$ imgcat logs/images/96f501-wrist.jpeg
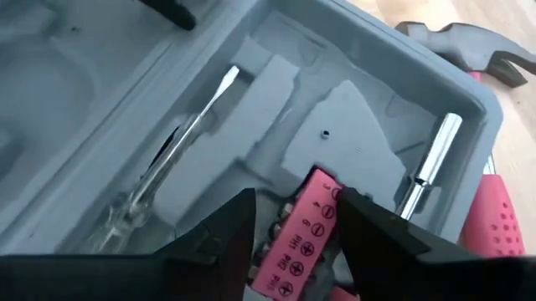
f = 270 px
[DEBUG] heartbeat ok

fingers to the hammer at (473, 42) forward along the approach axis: 5 centimeters
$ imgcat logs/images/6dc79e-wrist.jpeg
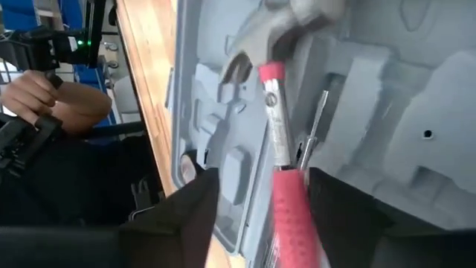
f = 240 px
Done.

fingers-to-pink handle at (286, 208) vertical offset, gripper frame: Down by 1 centimeter
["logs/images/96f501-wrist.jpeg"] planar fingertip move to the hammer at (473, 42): Right by 9 centimeters / up by 6 centimeters
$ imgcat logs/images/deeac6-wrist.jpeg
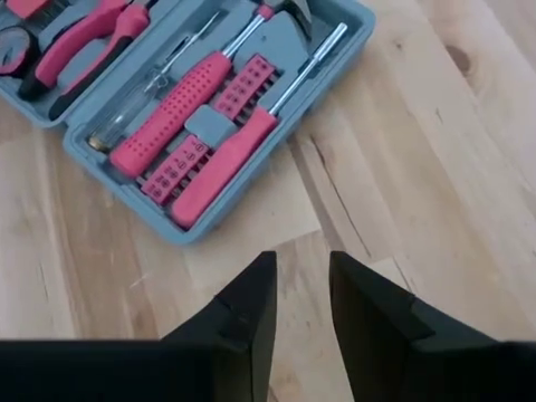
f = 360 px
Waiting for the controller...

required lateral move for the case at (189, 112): Left
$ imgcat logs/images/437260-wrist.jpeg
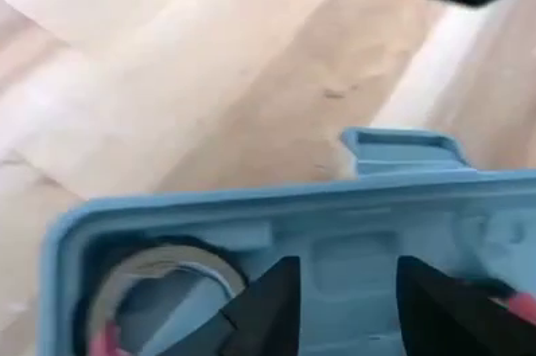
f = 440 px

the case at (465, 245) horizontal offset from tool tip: Right by 4 centimeters
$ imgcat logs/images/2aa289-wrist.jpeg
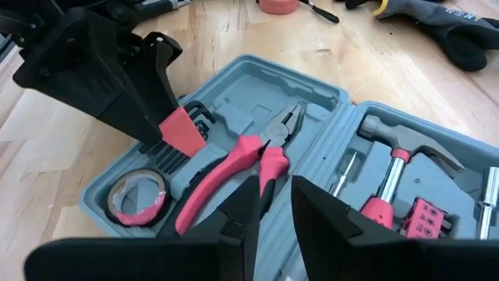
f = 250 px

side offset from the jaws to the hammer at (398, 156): Right by 10 centimeters
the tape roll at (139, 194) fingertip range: 12 centimeters
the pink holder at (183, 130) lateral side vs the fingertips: Left
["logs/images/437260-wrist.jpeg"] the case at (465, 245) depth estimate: 15 centimeters
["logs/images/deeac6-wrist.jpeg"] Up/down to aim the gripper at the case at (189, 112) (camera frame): Up
